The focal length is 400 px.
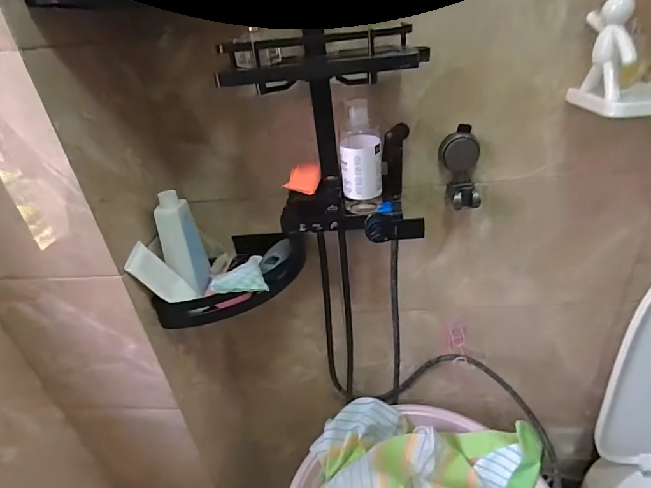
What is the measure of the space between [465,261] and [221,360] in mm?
612

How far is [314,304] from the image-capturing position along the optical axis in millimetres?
929

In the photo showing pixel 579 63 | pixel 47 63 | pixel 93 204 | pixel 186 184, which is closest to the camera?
pixel 47 63

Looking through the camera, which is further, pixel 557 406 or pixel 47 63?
pixel 557 406

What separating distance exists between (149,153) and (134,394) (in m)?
0.450

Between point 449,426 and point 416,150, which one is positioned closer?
point 416,150

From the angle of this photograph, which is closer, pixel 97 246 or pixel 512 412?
pixel 97 246

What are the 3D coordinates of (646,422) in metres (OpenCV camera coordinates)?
(0.716, 0.397, 0.888)

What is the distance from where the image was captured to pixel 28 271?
61.0cm

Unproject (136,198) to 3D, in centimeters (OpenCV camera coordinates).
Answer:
(-30.2, -7.3, 63.5)

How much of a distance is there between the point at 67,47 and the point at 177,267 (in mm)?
351

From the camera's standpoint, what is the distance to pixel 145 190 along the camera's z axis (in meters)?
0.660

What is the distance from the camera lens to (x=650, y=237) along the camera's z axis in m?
0.757

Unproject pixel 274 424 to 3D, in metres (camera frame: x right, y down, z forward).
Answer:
(-0.149, 0.523, 1.152)

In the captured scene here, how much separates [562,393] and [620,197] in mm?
524

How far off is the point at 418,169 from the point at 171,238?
0.454 m

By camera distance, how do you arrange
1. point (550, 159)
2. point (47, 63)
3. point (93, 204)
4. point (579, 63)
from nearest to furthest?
point (47, 63), point (93, 204), point (579, 63), point (550, 159)

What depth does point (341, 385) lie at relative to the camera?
38.93 inches

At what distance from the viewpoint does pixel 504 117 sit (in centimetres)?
66.7

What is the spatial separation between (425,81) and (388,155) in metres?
0.145

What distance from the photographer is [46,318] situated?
654 millimetres

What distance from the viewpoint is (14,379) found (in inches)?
27.07

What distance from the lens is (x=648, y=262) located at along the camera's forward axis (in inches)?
30.84
